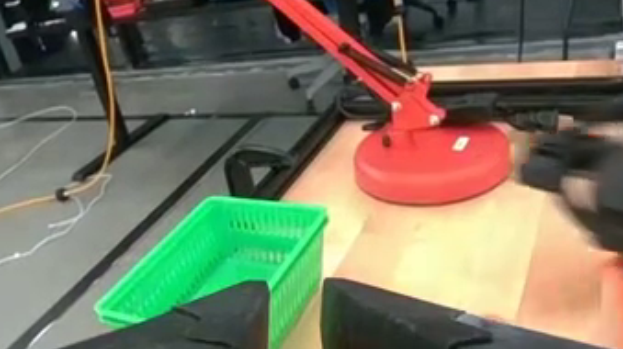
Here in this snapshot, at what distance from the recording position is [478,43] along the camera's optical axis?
123.23 inches

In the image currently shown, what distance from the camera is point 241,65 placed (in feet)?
11.91

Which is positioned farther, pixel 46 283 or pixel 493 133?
pixel 46 283

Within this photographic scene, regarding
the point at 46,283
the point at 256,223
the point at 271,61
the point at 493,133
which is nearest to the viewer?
the point at 256,223

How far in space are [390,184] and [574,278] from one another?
0.18m

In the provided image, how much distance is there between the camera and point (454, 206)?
0.56 m

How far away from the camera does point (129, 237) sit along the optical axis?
223.6 cm

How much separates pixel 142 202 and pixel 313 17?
204.1 centimetres

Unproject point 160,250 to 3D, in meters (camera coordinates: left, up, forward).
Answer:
(0.116, -0.058, 0.443)

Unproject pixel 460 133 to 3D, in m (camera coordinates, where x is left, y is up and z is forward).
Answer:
(-0.147, 0.041, 0.625)

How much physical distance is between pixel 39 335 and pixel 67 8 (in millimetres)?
1298

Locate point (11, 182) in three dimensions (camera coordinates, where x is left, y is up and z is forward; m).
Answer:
(1.548, -0.040, 2.908)

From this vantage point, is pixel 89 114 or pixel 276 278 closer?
pixel 276 278

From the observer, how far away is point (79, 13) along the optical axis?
2304mm

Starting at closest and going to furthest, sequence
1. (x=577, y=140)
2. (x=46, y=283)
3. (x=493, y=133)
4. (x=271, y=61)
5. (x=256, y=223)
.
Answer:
(x=577, y=140), (x=256, y=223), (x=493, y=133), (x=46, y=283), (x=271, y=61)

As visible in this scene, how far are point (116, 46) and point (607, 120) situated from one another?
11.671ft

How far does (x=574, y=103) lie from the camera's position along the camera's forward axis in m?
0.66

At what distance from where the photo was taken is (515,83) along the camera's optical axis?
2.399ft

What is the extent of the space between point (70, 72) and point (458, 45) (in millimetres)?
2729

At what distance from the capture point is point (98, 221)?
7.888 ft

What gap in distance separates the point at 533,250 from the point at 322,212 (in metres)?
0.17

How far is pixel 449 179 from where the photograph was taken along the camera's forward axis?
0.56m

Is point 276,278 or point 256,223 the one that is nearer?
point 276,278
